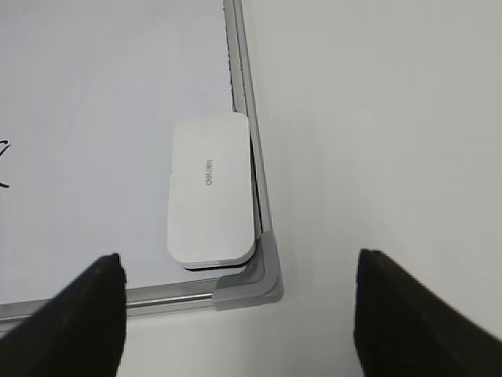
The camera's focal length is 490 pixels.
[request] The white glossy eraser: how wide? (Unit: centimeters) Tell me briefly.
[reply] Around 6.4 cm, I'd say.
